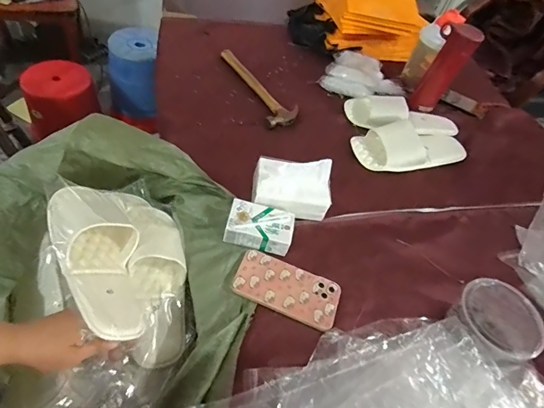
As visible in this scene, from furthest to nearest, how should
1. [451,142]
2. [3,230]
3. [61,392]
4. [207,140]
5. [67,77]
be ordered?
[67,77] > [451,142] > [207,140] > [3,230] > [61,392]

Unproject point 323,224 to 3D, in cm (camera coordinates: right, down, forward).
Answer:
(8.9, 3.5, 63.8)

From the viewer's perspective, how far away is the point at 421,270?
2.019 feet

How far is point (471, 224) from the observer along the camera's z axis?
27.22 inches

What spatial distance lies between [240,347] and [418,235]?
0.374m

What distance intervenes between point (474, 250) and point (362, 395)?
35.0 centimetres

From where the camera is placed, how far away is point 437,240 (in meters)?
0.658

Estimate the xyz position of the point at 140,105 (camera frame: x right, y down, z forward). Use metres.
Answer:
(-0.541, -0.405, 1.451)

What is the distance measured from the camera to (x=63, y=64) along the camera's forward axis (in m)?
1.227

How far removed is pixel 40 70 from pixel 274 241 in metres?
1.143

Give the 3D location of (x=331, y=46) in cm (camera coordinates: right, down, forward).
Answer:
(16.0, -42.9, 99.1)

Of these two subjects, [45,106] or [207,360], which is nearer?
[207,360]

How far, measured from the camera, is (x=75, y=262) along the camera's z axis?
45.0 cm

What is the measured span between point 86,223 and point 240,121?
0.418 metres

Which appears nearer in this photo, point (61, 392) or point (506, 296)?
point (61, 392)

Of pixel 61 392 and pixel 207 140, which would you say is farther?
pixel 207 140

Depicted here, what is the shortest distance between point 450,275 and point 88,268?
0.552m

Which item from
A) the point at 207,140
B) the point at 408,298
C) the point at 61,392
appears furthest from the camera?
the point at 207,140

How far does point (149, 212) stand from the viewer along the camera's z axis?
23.50 inches

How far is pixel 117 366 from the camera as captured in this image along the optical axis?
487 mm

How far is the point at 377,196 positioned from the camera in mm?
711

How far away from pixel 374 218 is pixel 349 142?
19.8 cm

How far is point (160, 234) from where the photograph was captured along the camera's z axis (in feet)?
1.795
